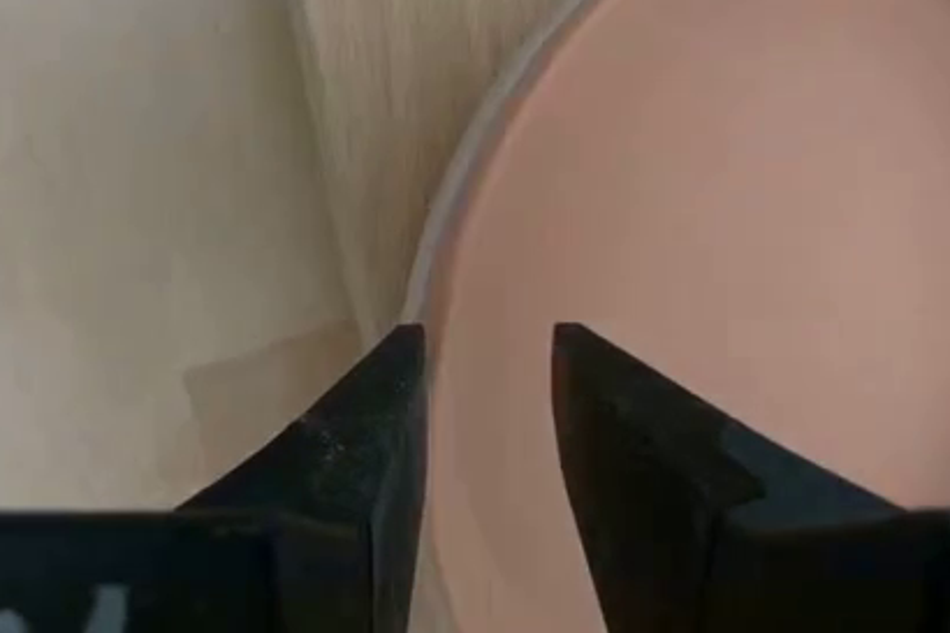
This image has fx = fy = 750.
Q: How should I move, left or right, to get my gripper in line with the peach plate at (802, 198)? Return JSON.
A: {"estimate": "right"}
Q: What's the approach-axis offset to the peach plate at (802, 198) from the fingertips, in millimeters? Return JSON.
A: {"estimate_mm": 75}
